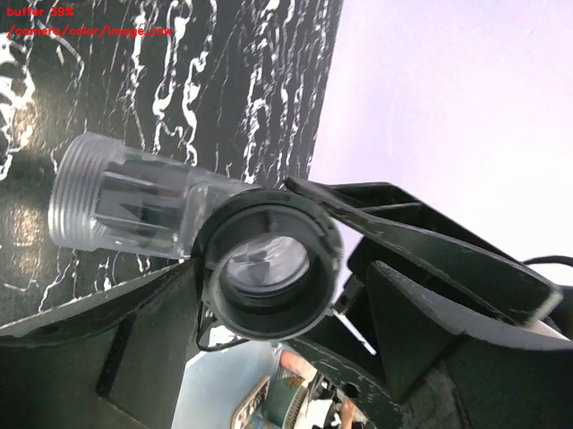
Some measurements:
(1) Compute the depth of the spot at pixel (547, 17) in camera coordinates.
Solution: 59.1 cm.
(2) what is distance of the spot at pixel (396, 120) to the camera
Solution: 70.9 cm.
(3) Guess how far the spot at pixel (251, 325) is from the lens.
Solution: 14.8 cm.
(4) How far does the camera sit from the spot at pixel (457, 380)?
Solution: 6.9 cm.
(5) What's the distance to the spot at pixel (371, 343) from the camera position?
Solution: 20.7 cm.
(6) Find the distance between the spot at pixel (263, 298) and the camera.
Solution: 16.7 cm.
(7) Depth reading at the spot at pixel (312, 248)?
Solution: 14.7 cm.
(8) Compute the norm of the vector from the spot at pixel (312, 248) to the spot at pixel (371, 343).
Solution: 9.4 cm.
